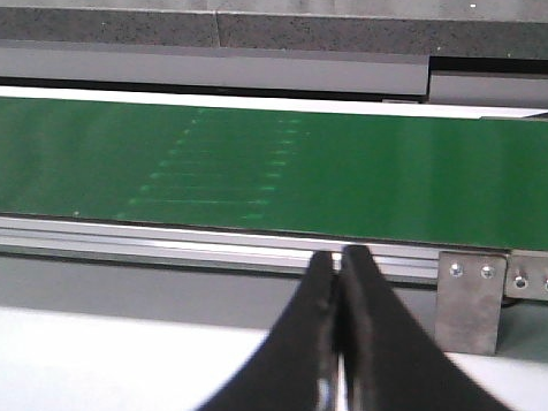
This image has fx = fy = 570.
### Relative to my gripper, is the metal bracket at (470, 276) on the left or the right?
Right

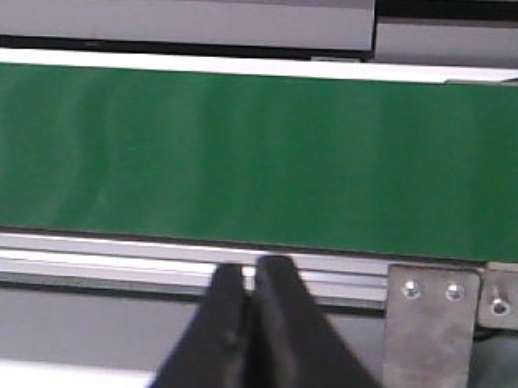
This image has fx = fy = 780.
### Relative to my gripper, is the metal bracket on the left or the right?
Right

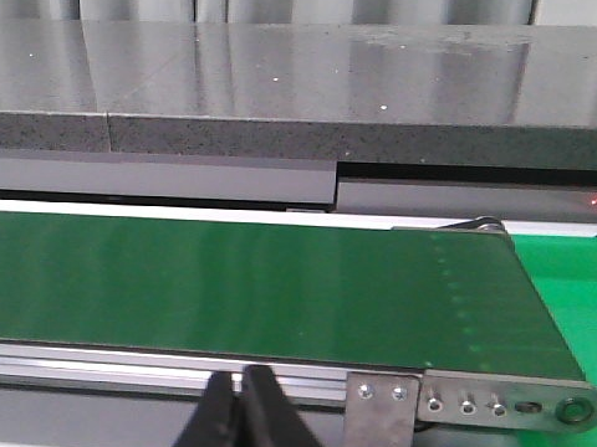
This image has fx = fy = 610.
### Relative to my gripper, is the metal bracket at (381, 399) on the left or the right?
Right

